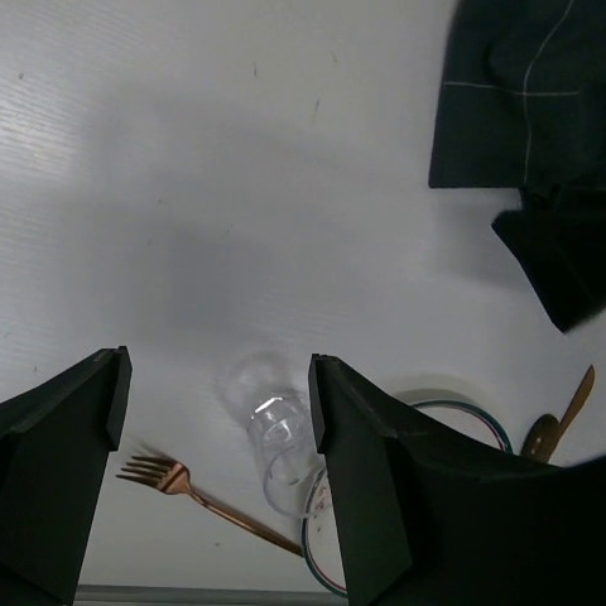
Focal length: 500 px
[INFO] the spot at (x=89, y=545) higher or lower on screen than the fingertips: Lower.
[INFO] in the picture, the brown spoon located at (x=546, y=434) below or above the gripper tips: Below.
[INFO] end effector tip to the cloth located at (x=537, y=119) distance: 0.305 metres.
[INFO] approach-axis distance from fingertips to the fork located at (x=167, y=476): 0.053 metres.
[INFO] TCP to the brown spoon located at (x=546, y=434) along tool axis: 0.115 metres.
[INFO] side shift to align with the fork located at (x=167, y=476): 0.045 metres left.
